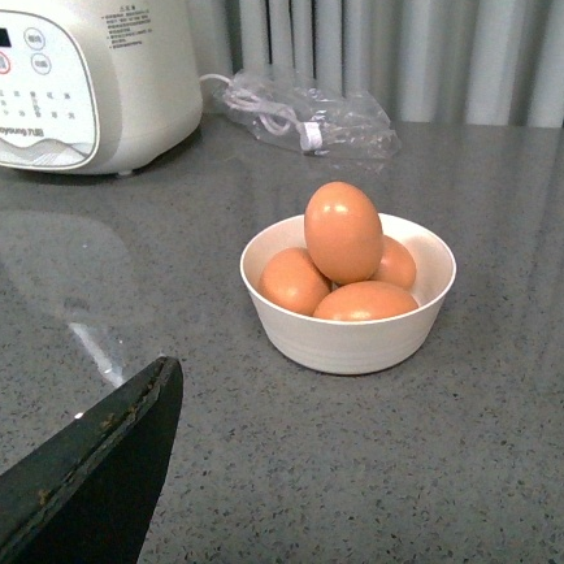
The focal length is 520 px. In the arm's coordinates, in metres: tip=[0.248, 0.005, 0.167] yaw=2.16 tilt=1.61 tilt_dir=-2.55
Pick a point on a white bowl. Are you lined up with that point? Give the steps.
White bowl: pixel (348, 337)
Going straight down, the gripper lands: below the image
Gap right in the image: about -0.006 m
Gap up in the image: about 0.121 m
Image right, in the arm's axes = (cos(yaw), sin(yaw)) = (cos(2.16), sin(2.16)) = (-0.556, 0.831)
Image up, in the arm's axes = (-sin(yaw), cos(yaw)) = (-0.831, -0.556)
Move = gap right * image right + gap up * image up = -0.006 * (-0.556, 0.831) + 0.121 * (-0.831, -0.556) = (-0.097, -0.072) m
Target = tip + move = (0.248, 0.005) + (-0.097, -0.072) = (0.151, -0.067) m
Length of the move = sqrt((-0.097)^2 + (-0.072)^2) = 0.121 m
Lined up (within 0.02 m)? 0.121 >= 0.02, so no
